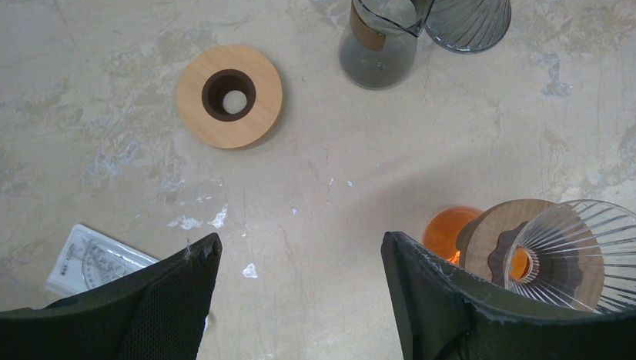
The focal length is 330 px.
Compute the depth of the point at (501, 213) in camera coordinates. Around 23.4 centimeters.
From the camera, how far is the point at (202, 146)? Around 39.4 centimeters.
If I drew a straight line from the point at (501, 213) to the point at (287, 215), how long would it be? Around 22.4 centimeters.
